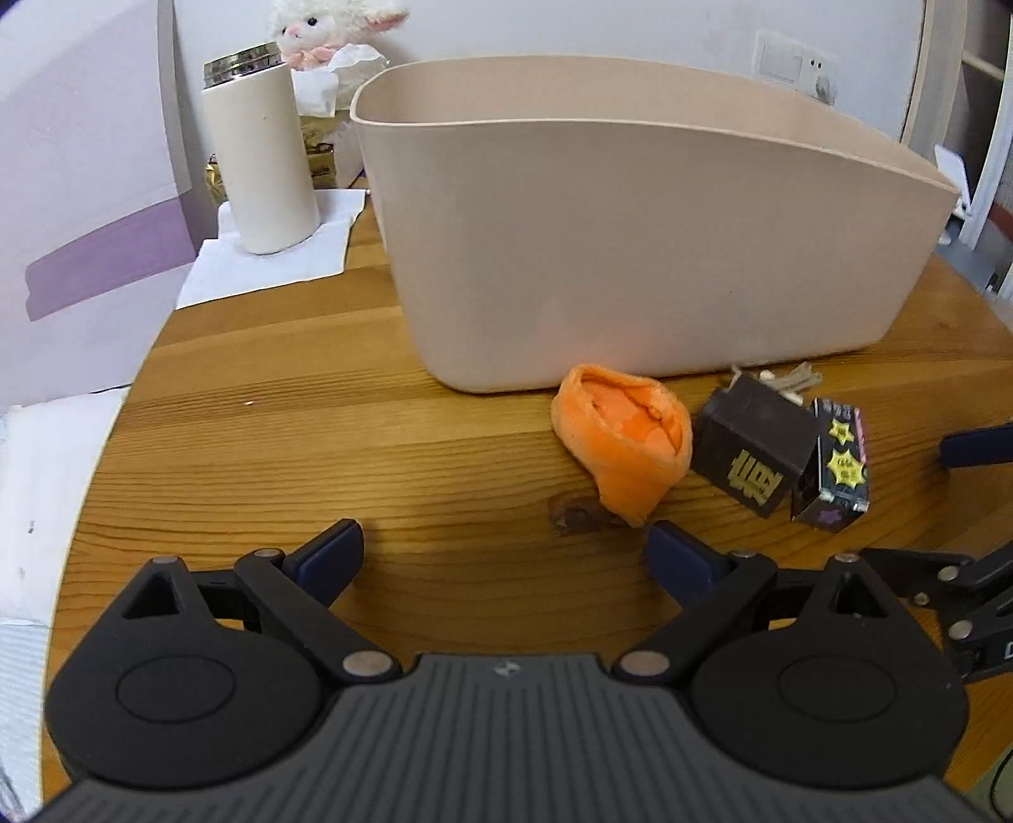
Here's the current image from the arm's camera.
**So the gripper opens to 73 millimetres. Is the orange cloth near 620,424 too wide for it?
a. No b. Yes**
a

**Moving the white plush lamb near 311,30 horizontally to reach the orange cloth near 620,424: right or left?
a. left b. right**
b

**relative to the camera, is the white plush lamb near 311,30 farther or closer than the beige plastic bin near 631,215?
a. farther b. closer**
a

